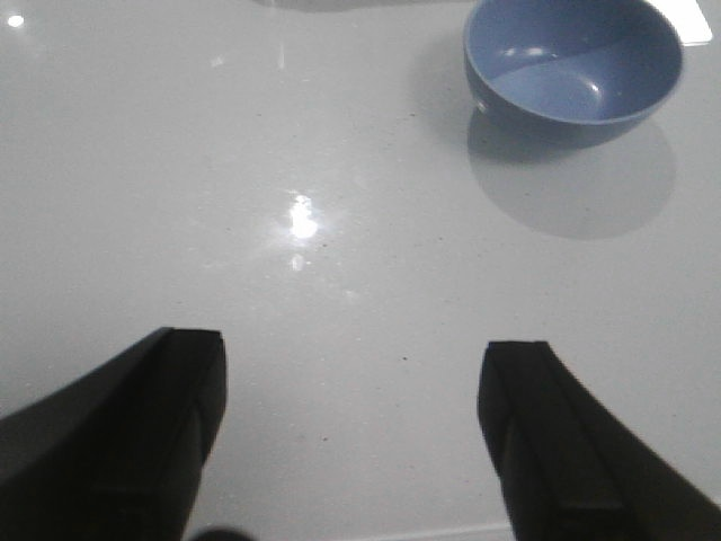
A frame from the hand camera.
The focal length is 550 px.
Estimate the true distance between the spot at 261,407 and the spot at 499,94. 0.223 m
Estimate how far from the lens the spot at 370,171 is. 0.370 m
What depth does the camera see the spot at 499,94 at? 0.326 m
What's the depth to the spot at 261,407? 0.294 m
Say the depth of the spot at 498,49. 0.396 m
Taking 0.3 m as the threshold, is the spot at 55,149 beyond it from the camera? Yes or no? Yes
